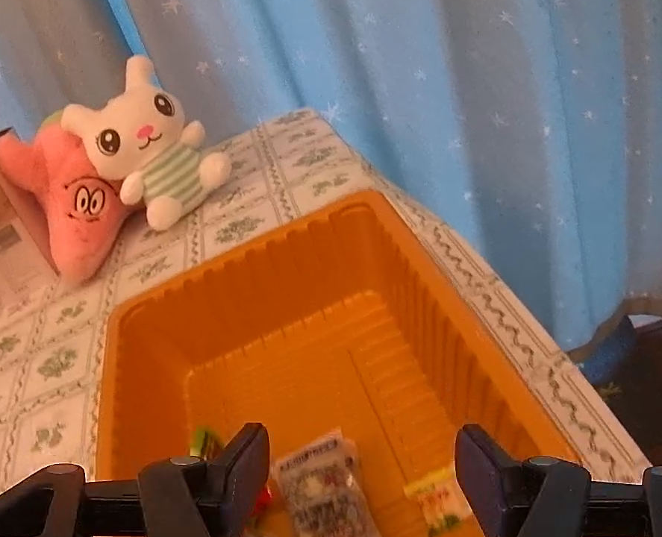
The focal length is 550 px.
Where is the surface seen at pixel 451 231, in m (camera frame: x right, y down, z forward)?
(0.096, -0.030, 0.438)

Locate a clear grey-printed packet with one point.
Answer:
(331, 507)

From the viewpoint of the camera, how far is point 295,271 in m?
0.404

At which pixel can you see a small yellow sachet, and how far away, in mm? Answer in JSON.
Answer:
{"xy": [438, 507], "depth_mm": 249}

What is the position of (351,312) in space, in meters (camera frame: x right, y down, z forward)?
(0.015, 0.031, 0.404)

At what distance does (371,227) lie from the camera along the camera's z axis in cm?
39.1

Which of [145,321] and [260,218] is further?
[260,218]

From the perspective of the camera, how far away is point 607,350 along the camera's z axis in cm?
118.4

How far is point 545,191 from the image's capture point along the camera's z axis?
0.892 m

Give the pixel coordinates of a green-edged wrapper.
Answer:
(208,439)

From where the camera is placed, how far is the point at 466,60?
79.8 centimetres

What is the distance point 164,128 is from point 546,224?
661 millimetres

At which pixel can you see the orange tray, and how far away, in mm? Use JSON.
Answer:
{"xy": [228, 294], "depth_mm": 401}

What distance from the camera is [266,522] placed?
0.275 metres

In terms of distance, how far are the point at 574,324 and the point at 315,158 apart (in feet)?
2.409

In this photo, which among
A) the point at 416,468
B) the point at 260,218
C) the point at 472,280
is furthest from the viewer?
the point at 260,218

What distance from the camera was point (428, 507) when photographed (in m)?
0.254

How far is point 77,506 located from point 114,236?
612mm

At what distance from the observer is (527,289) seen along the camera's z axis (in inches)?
40.94

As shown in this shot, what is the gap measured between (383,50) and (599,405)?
67.3cm

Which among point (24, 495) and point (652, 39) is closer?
point (24, 495)
